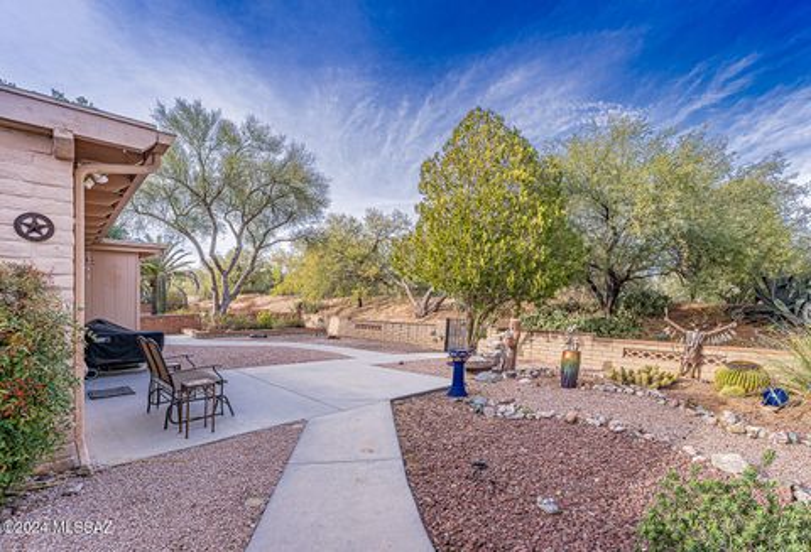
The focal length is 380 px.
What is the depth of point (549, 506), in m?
2.617
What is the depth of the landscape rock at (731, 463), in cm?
341.8
